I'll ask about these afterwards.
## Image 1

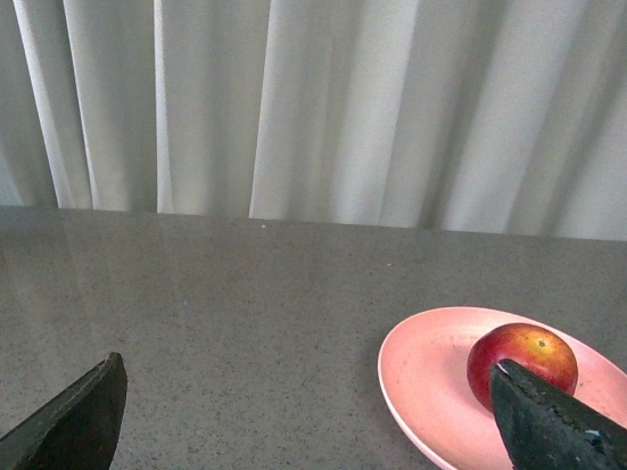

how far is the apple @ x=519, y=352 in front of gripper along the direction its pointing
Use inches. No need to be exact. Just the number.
8

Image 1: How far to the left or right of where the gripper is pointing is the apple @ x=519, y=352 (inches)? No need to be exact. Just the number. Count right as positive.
8

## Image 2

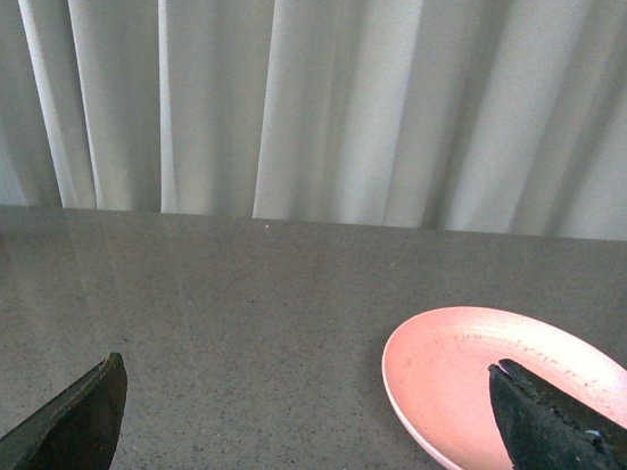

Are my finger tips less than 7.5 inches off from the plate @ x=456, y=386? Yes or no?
No

